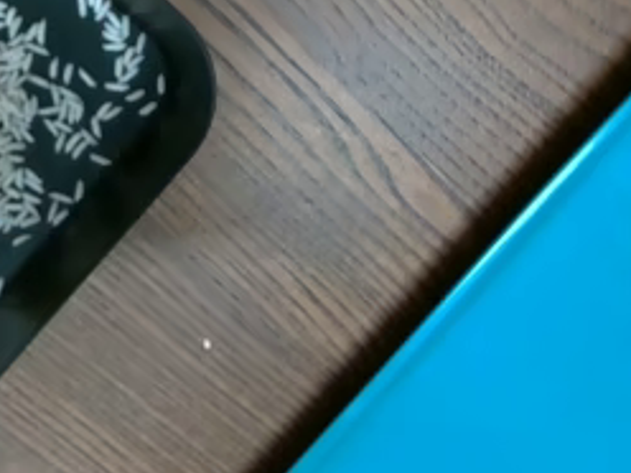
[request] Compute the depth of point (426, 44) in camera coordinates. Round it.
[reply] Estimated at 10 inches.
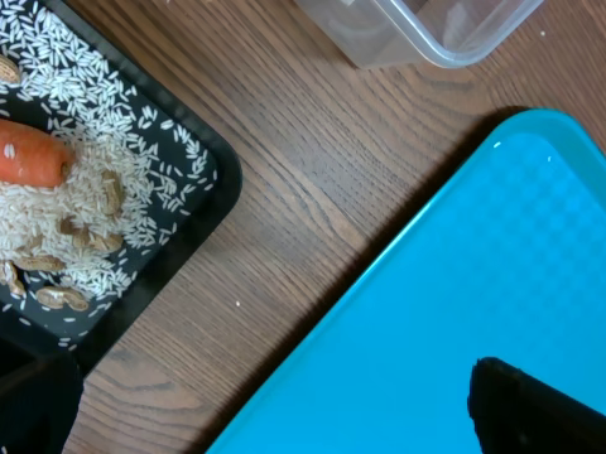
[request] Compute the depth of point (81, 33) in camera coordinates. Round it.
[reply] Estimated at 8 inches.
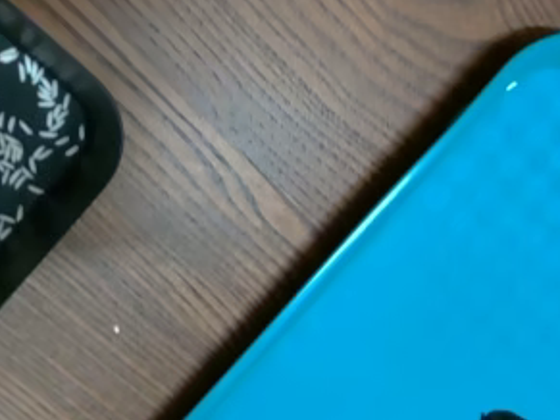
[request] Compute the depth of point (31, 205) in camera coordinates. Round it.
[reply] Estimated at 9 inches.
